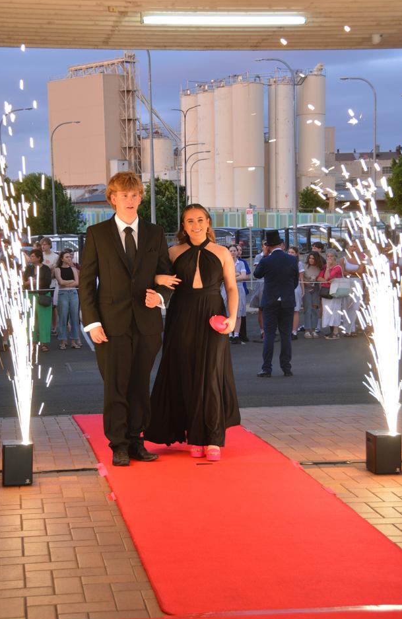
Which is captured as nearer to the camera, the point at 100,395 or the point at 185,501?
the point at 185,501

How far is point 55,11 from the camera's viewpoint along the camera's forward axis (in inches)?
370

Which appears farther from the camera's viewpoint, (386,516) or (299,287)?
(299,287)

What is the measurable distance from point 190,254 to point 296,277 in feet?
21.8

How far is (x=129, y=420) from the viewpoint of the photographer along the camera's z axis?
284 inches

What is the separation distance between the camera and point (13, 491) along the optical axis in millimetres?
6554

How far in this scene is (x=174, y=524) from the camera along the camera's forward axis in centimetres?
553

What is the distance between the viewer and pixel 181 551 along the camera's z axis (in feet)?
16.5

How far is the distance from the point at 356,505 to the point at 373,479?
774mm

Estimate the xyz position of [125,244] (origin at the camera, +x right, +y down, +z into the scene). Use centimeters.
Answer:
(-59, -51, 713)

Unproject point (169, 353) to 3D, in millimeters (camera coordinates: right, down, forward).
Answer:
(-262, 366, 7523)

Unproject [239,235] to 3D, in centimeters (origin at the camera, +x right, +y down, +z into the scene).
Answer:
(149, -288, 3542)

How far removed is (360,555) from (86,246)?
332 cm

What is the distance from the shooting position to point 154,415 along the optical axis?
7.55 m

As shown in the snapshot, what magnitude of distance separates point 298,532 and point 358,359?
33.5 feet

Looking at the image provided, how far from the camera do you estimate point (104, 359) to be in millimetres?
7066

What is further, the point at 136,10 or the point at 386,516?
the point at 136,10

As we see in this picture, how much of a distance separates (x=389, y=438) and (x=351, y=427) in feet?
6.67

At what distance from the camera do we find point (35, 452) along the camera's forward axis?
789cm

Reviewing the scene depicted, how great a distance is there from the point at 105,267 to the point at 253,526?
8.19 feet

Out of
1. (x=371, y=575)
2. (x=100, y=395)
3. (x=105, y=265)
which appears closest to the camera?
(x=371, y=575)

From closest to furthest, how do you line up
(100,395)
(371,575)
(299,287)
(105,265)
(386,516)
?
(371,575)
(386,516)
(105,265)
(100,395)
(299,287)

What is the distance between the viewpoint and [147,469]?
7.01 meters
